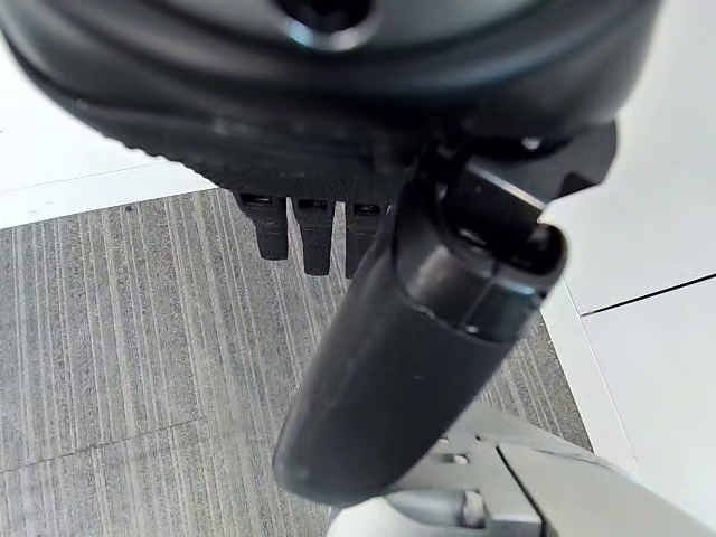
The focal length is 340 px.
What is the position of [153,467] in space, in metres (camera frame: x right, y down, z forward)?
(-0.360, 0.303, 0.554)

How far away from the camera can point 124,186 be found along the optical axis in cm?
63.4

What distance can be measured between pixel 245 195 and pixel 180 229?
0.673 meters

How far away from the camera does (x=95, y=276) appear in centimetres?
62.6

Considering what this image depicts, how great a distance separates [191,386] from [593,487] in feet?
2.138

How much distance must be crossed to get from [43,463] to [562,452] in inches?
30.72

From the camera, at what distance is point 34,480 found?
20.92 inches

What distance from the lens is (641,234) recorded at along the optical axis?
0.441 meters

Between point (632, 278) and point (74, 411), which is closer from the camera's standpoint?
point (632, 278)

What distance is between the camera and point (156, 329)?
61.3cm

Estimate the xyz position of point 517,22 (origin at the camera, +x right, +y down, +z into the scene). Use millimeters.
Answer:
(18, -32, 42)

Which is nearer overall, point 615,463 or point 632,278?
point 632,278

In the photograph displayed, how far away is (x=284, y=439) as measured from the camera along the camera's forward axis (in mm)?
78

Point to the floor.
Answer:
(124,337)

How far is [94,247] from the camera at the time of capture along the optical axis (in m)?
0.641

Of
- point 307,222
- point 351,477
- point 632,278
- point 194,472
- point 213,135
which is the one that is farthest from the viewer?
point 194,472

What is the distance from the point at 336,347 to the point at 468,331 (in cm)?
2.4

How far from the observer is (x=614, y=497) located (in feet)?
0.220
